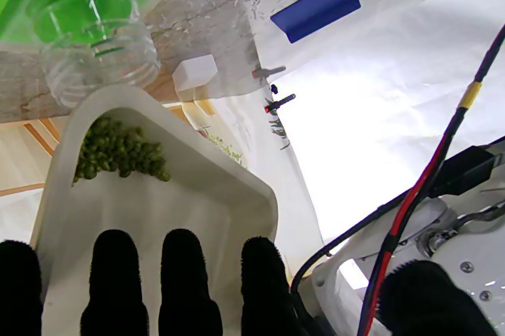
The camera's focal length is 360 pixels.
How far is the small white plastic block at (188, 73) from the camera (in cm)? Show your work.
Real size ≈ 7.7 cm
Endpoints: (172, 78), (216, 67)
Size in pixels = √((216 − 172)² + (78 − 67)²) = 45 px
Distance = focal length × real size ÷ size in pixels = 360 × 7.7 ÷ 45 = 61.6 cm
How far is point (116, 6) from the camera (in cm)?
13.6
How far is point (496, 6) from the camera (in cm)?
137.0
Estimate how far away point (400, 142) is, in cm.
159.8
